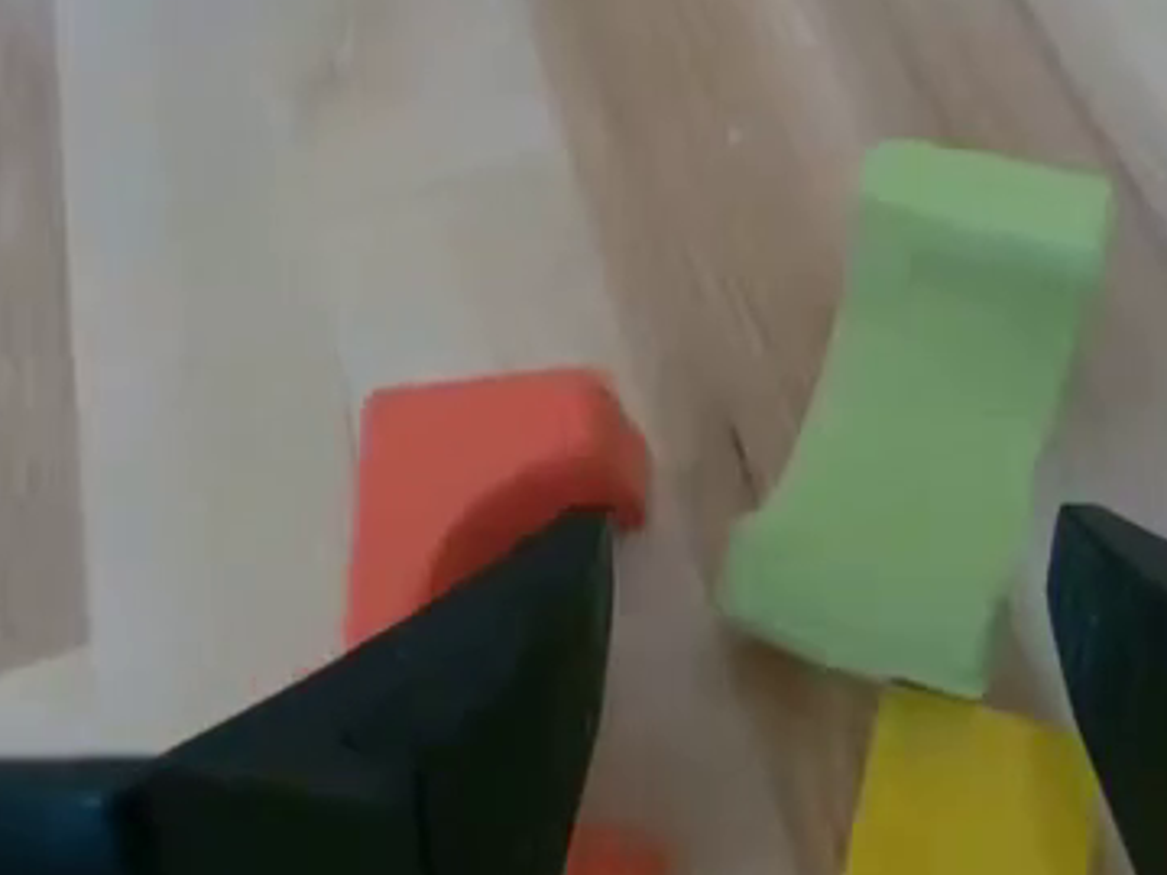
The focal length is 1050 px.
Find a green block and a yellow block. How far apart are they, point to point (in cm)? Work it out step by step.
Green block: pixel (925, 409), depth ≈ 12.3 cm
Yellow block: pixel (967, 818), depth ≈ 10.8 cm
Gap across the image ≈ 4.2 cm
Depth gap = 12.3 − 10.8 = 1.5 cm
Straight-line distance = √(gap across the image² + depth gap²) = √(4.2² + 1.5²) = 4.5 cm
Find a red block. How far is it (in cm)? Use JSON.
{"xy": [484, 500], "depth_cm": 11.8}
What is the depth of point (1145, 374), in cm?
14.0
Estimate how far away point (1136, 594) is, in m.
0.086
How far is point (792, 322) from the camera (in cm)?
15.1
